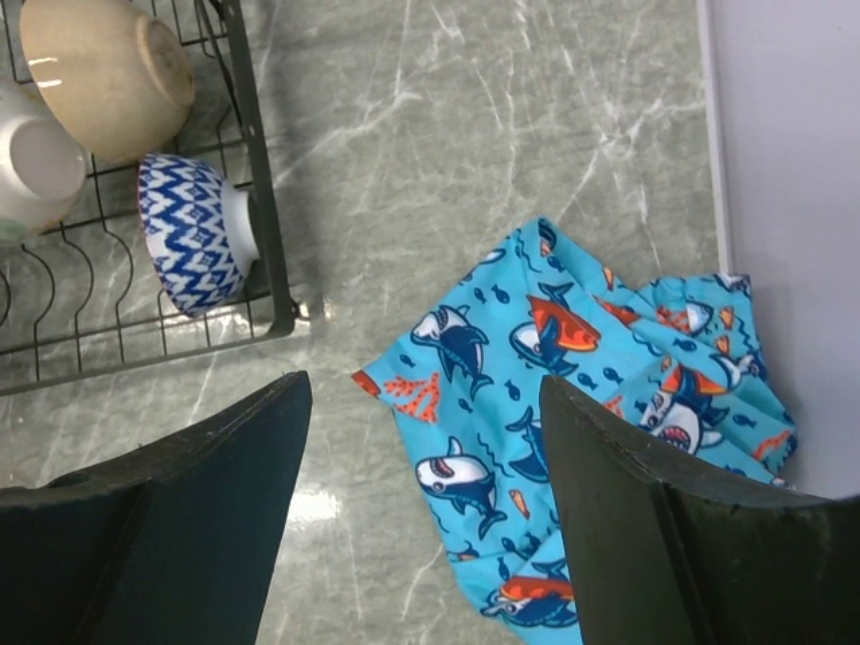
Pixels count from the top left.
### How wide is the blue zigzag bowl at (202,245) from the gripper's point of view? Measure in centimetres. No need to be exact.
Roughly 7 centimetres.

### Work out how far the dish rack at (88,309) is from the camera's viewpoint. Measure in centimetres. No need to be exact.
44 centimetres, roughly.

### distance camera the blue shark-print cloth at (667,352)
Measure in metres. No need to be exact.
Roughly 0.37 metres.

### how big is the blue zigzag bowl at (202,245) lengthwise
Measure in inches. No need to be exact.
4 inches or so.

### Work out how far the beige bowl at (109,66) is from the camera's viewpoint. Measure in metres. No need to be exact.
0.34 metres.

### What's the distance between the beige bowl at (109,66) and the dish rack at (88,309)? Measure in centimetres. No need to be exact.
Just about 20 centimetres.

